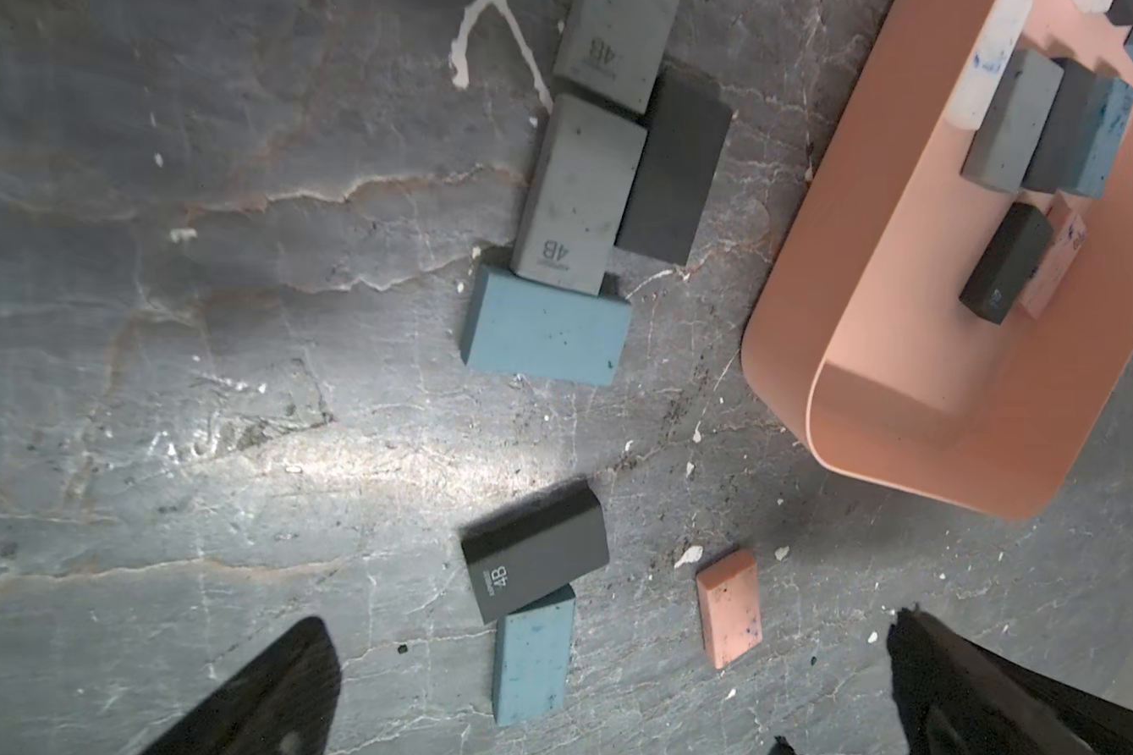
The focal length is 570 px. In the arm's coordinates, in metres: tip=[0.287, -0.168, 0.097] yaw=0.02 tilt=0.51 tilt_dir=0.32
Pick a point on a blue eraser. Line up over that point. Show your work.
Blue eraser: at (541, 329)
Spot straight below the gripper: (480, 433)
Error right in the image ≈ 0.017 m
Error up in the image ≈ 0.030 m
Image right, in the arm's axes = (cos(yaw), sin(yaw)) = (cos(0.02), sin(0.02)) = (1.000, 0.020)
Image up, in the arm's axes = (-sin(yaw), cos(yaw)) = (-0.020, 1.000)
Move = error right × image right + error up × image up = 0.017 × (1.000, 0.020) + 0.030 × (-0.020, 1.000) = (0.016, 0.030) m
New position = tip + move = (0.287, -0.168) + (0.016, 0.030) = (0.303, -0.138) m
Length of the move = √(0.016² + 0.030²) = 0.034 m
Lined up already (within 0.02 m)? 0.034 ≥ 0.02, so no
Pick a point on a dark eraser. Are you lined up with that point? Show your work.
Dark eraser: at (1020, 241)
Spot straight below the gripper: (480, 433)
Error right in the image ≈ 0.222 m
Error up in the image ≈ 0.036 m
Image right, in the arm's axes = (cos(yaw), sin(yaw)) = (cos(0.02), sin(0.02)) = (1.000, 0.020)
Image up, in the arm's axes = (-sin(yaw), cos(yaw)) = (-0.020, 1.000)
Move = error right × image right + error up × image up = 0.222 × (1.000, 0.020) + 0.036 × (-0.020, 1.000) = (0.221, 0.040) m
New position = tip + move = (0.287, -0.168) + (0.221, 0.040) = (0.508, -0.128) m
Length of the move = √(0.221² + 0.040²) = 0.225 m
Lined up (within 0.02 m)? 0.225 ≥ 0.02, so no
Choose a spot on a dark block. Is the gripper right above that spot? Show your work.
Dark block: at (688, 118)
Spot straight below the gripper: (480, 433)
Error right in the image ≈ 0.061 m
Error up in the image ≈ 0.081 m
Image right, in the arm's axes = (cos(yaw), sin(yaw)) = (cos(0.02), sin(0.02)) = (1.000, 0.020)
Image up, in the arm's axes = (-sin(yaw), cos(yaw)) = (-0.020, 1.000)
Move = error right × image right + error up × image up = 0.061 × (1.000, 0.020) + 0.081 × (-0.020, 1.000) = (0.059, 0.082) m
New position = tip + move = (0.287, -0.168) + (0.059, 0.082) = (0.346, -0.086) m
Length of the move = √(0.059² + 0.082²) = 0.101 m
Lined up (within 0.02 m)? 0.101 ≥ 0.02, so no
